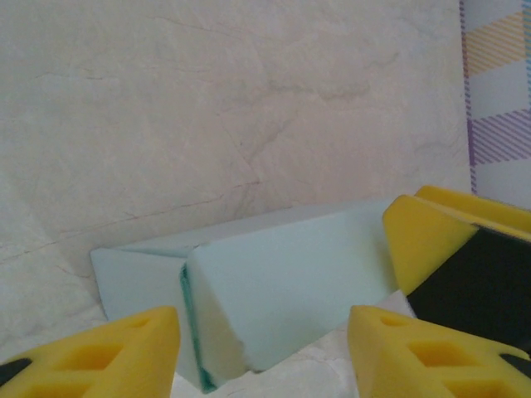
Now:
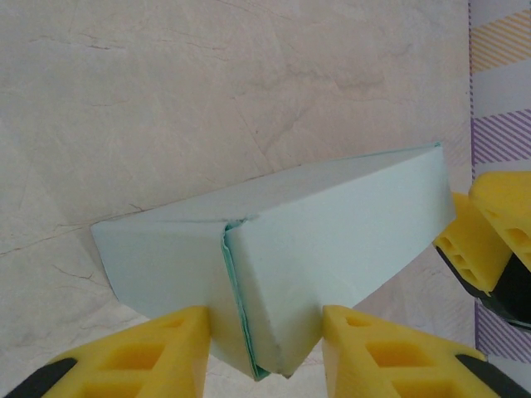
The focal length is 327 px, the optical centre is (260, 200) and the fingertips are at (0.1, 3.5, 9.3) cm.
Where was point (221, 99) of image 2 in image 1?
[206, 116]
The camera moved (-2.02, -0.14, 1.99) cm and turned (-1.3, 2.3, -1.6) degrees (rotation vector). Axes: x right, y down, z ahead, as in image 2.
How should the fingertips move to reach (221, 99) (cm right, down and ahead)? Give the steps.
Match in image 1: (206, 116)
Lens distortion: small
Without the rotation = (206, 116) rotated by (1.3, -2.3, 1.6) degrees = (195, 106)
Shift in x = 195 − 221 = -26 px
Pixels from centre = 195 − 260 = -65 px
Depth = (focal length × move right − pixels from centre × move ahead) ÷ shift = (327 × (-2.02) − (-65) × 1.99) ÷ (-26) = (-660.54 − (-129.35)) ÷ (-26) = -531.19 ÷ (-26) = 20.4 cm
Right of the camera = (x − centre x) × depth ÷ focal length = (221 − 260) × 20.4 ÷ 327 = -2.4 cm
Down from the camera = (y − centre y) × depth ÷ focal length = (99 − 200) × 20.4 ÷ 327 = -6.3 cm
From the fingertips = (right, down, depth) − fingertips = (-2.4, -6.3, 20.4) − (0.1, 3.5, 9.3) = (-2.5, -9.8, 11.1) cm
Would the fingertips close on that exact spot? no
